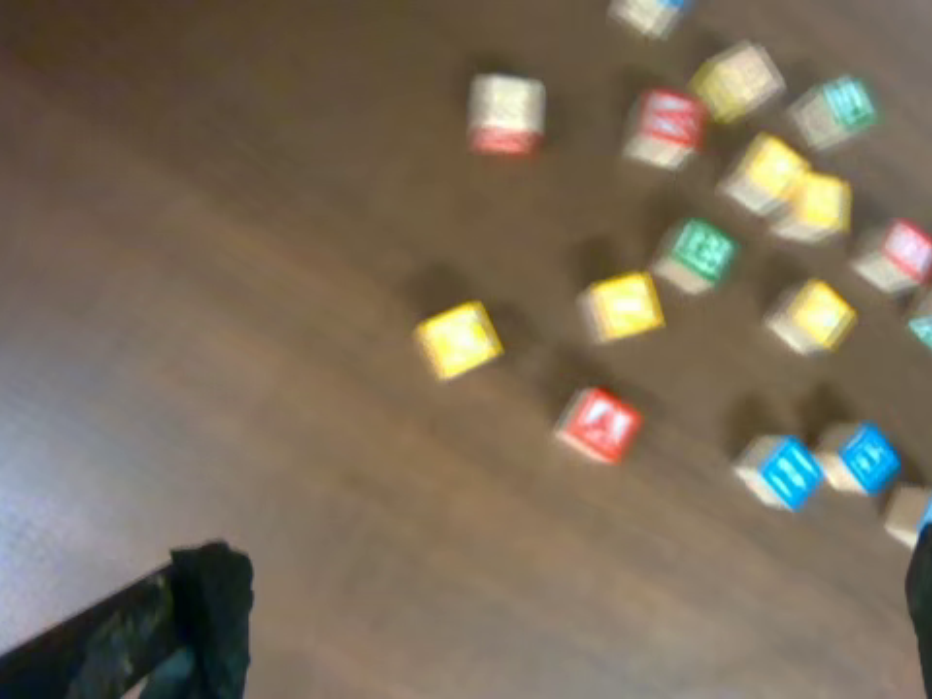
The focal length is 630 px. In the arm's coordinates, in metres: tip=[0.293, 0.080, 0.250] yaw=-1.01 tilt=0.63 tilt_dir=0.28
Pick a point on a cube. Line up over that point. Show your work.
Cube: pixel (457, 338)
Where the gripper would land: (461, 477)
Gap right in the picture: about -0.006 m
Gap up in the picture: about 0.073 m
Picture right, in the arm's axes = (cos(yaw), sin(yaw)) = (cos(-1.01), sin(-1.01)) = (0.532, -0.847)
Picture up, in the arm's axes = (-sin(yaw), cos(yaw)) = (0.847, 0.532)
Move = gap right * picture right + gap up * picture up = -0.006 * (0.532, -0.847) + 0.073 * (0.847, 0.532) = (0.059, 0.044) m
Target = tip + move = (0.293, 0.080) + (0.059, 0.044) = (0.352, 0.124) m
Length of the move = sqrt(0.059^2 + 0.044^2) = 0.074 m
Lined up before the move (within 0.02 m)? 0.074 >= 0.02, so no
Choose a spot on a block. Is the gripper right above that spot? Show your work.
Block: pixel (600, 424)
Where the gripper would land: (461, 477)
Gap right in the picture: about 0.071 m
Gap up in the picture: about 0.030 m
Picture right, in the arm's axes = (cos(yaw), sin(yaw)) = (cos(-1.01), sin(-1.01)) = (0.532, -0.847)
Picture up, in the arm's axes = (-sin(yaw), cos(yaw)) = (0.847, 0.532)
Move = gap right * picture right + gap up * picture up = 0.071 * (0.532, -0.847) + 0.030 * (0.847, 0.532) = (0.063, -0.044) m
Target = tip + move = (0.293, 0.080) + (0.063, -0.044) = (0.356, 0.036) m
Length of the move = sqrt(0.063^2 + (-0.044)^2) = 0.077 m
Lined up (within 0.02 m)? 0.077 >= 0.02, so no
